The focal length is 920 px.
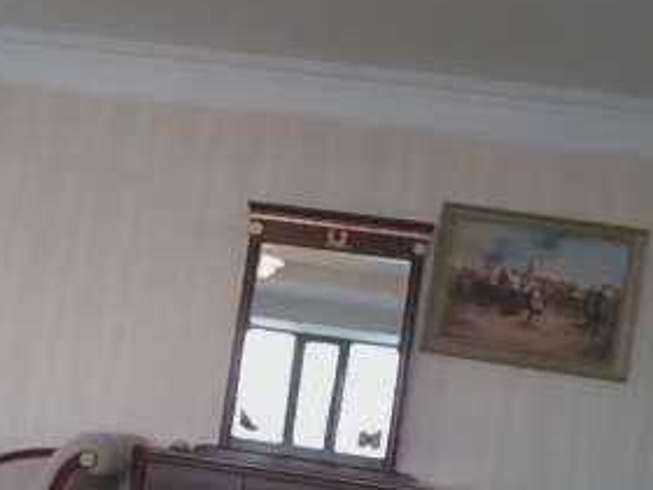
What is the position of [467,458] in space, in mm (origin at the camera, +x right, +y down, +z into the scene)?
(546, 831, 3546)

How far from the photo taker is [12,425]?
3.586 m

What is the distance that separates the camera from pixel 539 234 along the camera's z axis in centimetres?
371.7

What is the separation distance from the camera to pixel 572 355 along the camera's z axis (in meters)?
3.622

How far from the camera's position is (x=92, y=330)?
366.6 cm

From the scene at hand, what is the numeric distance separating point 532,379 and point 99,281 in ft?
5.806

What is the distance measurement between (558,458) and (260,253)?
4.637 ft

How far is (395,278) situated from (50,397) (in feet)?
4.803

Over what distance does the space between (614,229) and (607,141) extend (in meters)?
0.355

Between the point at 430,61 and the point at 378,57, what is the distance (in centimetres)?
19.8

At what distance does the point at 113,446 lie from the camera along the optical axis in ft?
9.925

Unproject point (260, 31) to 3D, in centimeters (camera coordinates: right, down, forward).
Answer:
(-25.7, -78.9, 357.2)

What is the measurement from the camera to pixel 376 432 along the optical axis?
140.11 inches

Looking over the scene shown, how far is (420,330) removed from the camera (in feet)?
11.974

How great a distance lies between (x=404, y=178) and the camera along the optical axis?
12.381ft

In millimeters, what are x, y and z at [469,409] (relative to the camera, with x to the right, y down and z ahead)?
(556, 645, 3587)

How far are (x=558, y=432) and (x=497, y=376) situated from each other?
0.316 m

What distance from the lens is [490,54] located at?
3.567 metres
